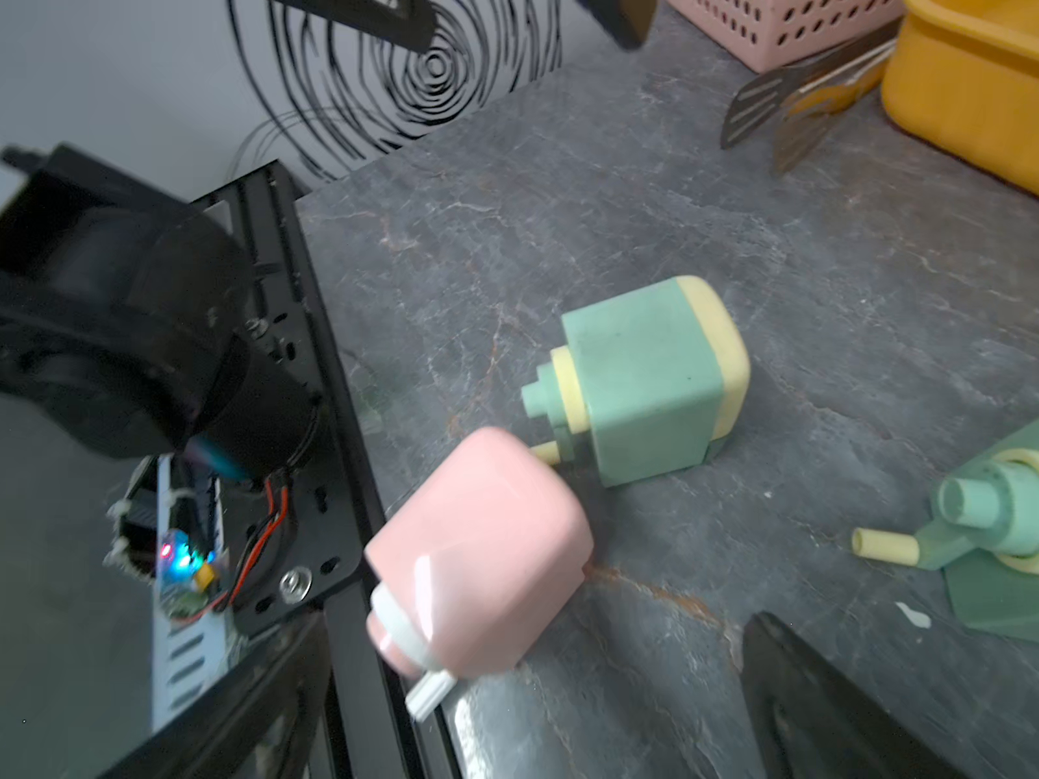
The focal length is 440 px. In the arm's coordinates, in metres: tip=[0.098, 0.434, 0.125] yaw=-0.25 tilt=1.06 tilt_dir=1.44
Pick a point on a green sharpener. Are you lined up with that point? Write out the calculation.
Green sharpener: at (647, 377)
Spot straight below the gripper: (592, 667)
Gap right in the image ≈ 0.035 m
Gap up in the image ≈ 0.081 m
Image right, in the arm's axes = (cos(yaw), sin(yaw)) = (cos(-0.25), sin(-0.25)) = (0.969, -0.247)
Image up, in the arm's axes = (-sin(yaw), cos(yaw)) = (0.247, 0.969)
Move = gap right × image right + gap up × image up = 0.035 × (0.969, -0.247) + 0.081 × (0.247, 0.969) = (0.054, 0.070) m
Goal = tip + move = (0.098, 0.434) + (0.054, 0.070) = (0.152, 0.504) m
Length of the move = √(0.054² + 0.070²) = 0.088 m
Lined up (within 0.02 m)? 0.088 ≥ 0.02, so no
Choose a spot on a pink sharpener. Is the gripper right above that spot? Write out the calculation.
Pink sharpener: at (482, 553)
Spot straight below the gripper: (592, 667)
Gap right in the image ≈ -0.025 m
Gap up in the image ≈ 0.026 m
Image right, in the arm's axes = (cos(yaw), sin(yaw)) = (cos(-0.25), sin(-0.25)) = (0.969, -0.247)
Image up, in the arm's axes = (-sin(yaw), cos(yaw)) = (0.247, 0.969)
Move = gap right × image right + gap up × image up = -0.025 × (0.969, -0.247) + 0.026 × (0.247, 0.969) = (-0.018, 0.031) m
Goal = tip + move = (0.098, 0.434) + (-0.018, 0.031) = (0.080, 0.465) m
Length of the move = √((-0.018)² + 0.031²) = 0.036 m
Lined up (within 0.02 m)? 0.036 ≥ 0.02, so no
